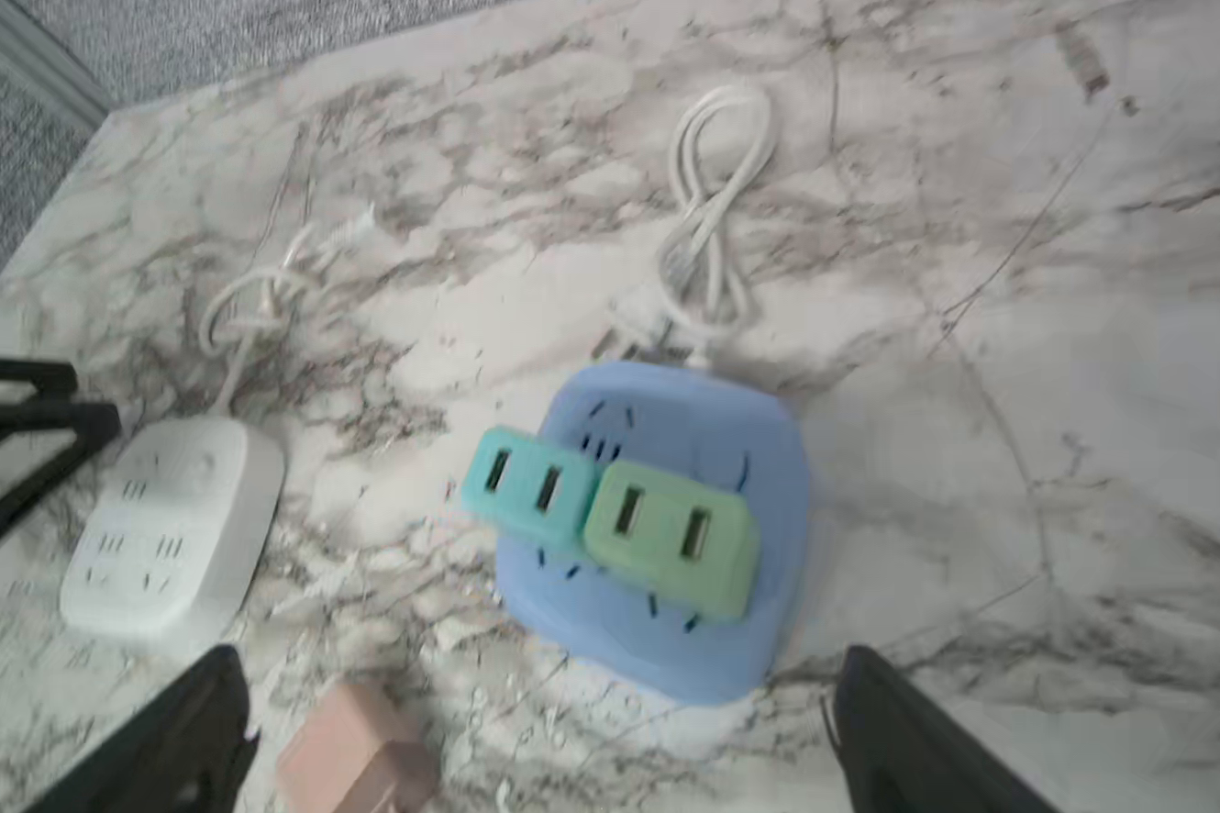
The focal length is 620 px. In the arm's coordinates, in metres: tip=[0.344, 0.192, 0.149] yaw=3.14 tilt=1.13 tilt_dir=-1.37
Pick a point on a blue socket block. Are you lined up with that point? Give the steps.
Blue socket block: at (643, 641)
Where the gripper would land if lowered straight down: (704, 741)
Gap right in the image: about -0.009 m
Gap up in the image: about 0.024 m
Image right, in the arm's axes = (cos(yaw), sin(yaw)) = (cos(3.14), sin(3.14)) = (-1.000, 0.002)
Image up, in the arm's axes = (-sin(yaw), cos(yaw)) = (-0.002, -1.000)
Move = gap right * image right + gap up * image up = -0.009 * (-1.000, 0.002) + 0.024 * (-0.002, -1.000) = (0.009, -0.024) m
Goal = tip + move = (0.344, 0.192) + (0.009, -0.024) = (0.353, 0.168) m
Distance to move = sqrt(0.009^2 + (-0.024)^2) = 0.026 m
Lined up (within 0.02 m)? 0.026 >= 0.02, so no
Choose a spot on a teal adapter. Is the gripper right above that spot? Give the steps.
Teal adapter: at (528, 485)
Where the gripper would land if lowered straight down: (704, 741)
Gap right in the image: about -0.028 m
Gap up in the image: about 0.058 m
Image right, in the arm's axes = (cos(yaw), sin(yaw)) = (cos(3.14), sin(3.14)) = (-1.000, 0.002)
Image up, in the arm's axes = (-sin(yaw), cos(yaw)) = (-0.002, -1.000)
Move = gap right * image right + gap up * image up = -0.028 * (-1.000, 0.002) + 0.058 * (-0.002, -1.000) = (0.028, -0.058) m
Goal = tip + move = (0.344, 0.192) + (0.028, -0.058) = (0.372, 0.134) m
Distance to move = sqrt(0.028^2 + (-0.058)^2) = 0.064 m
Lined up (within 0.02 m)? 0.064 >= 0.02, so no
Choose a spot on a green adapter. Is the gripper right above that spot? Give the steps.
Green adapter: at (673, 539)
Where the gripper would land if lowered straight down: (704, 741)
Gap right in the image: about 0.013 m (as if seen from straight overhead; perspective puts the point's pixel left of the landing spot)
Gap up in the image: about 0.038 m
Image right, in the arm's axes = (cos(yaw), sin(yaw)) = (cos(3.14), sin(3.14)) = (-1.000, 0.002)
Image up, in the arm's axes = (-sin(yaw), cos(yaw)) = (-0.002, -1.000)
Move = gap right * image right + gap up * image up = 0.013 * (-1.000, 0.002) + 0.038 * (-0.002, -1.000) = (-0.013, -0.038) m
Goal = tip + move = (0.344, 0.192) + (-0.013, -0.038) = (0.331, 0.154) m
Distance to move = sqrt((-0.013)^2 + (-0.038)^2) = 0.040 m
Lined up (within 0.02 m)? 0.040 >= 0.02, so no
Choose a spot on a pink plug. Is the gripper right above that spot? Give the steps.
Pink plug: at (354, 777)
Where the gripper would land if lowered straight down: (704, 741)
Gap right in the image: about -0.114 m
Gap up in the image: about -0.007 m
Image right, in the arm's axes = (cos(yaw), sin(yaw)) = (cos(3.14), sin(3.14)) = (-1.000, 0.002)
Image up, in the arm's axes = (-sin(yaw), cos(yaw)) = (-0.002, -1.000)
Move = gap right * image right + gap up * image up = -0.114 * (-1.000, 0.002) + (-0.007) * (-0.002, -1.000) = (0.114, 0.007) m
Goal = tip + move = (0.344, 0.192) + (0.114, 0.007) = (0.458, 0.199) m
Distance to move = sqrt(0.114^2 + 0.007^2) = 0.114 m
Lined up (within 0.02 m)? 0.114 >= 0.02, so no
